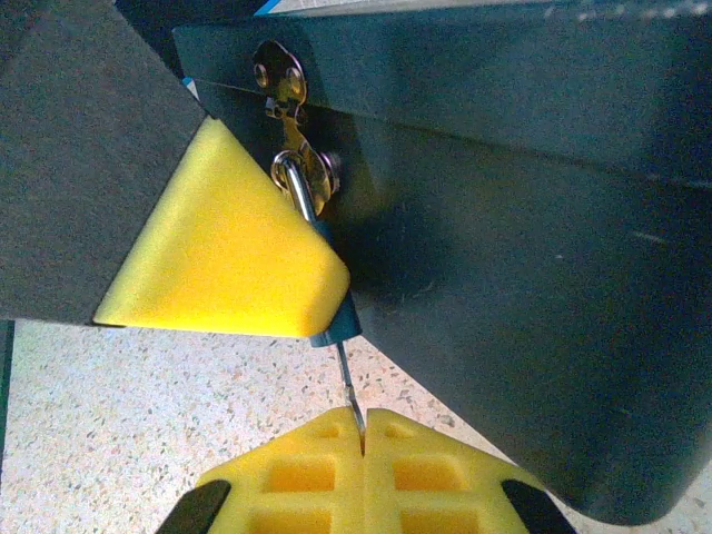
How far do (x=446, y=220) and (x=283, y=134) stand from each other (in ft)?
0.163

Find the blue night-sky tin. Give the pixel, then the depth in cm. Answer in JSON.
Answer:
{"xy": [535, 278], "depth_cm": 5.7}

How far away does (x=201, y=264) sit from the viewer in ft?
0.211

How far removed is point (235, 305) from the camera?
0.069 metres

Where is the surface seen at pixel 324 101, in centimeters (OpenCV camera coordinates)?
(-0.6, -3.0, 7.7)

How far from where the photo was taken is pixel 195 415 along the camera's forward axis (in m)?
0.216

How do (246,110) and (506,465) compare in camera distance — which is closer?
(506,465)

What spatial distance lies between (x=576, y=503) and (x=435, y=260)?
45 mm

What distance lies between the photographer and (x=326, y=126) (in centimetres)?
8.2

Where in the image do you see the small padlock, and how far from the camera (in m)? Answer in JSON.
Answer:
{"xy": [339, 323], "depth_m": 0.082}

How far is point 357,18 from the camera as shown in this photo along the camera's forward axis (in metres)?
0.062

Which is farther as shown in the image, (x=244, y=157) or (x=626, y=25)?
(x=244, y=157)

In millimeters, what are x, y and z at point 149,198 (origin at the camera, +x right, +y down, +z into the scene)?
(-30, -10, 62)

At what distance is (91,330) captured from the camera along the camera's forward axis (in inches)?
12.45

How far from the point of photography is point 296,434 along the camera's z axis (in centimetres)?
7.9

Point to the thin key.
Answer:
(347, 384)

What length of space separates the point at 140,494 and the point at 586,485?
0.686ft

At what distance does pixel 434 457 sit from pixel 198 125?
0.063m

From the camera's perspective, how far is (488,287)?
0.065 meters

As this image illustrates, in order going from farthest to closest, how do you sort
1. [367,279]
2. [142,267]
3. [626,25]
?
[367,279]
[142,267]
[626,25]
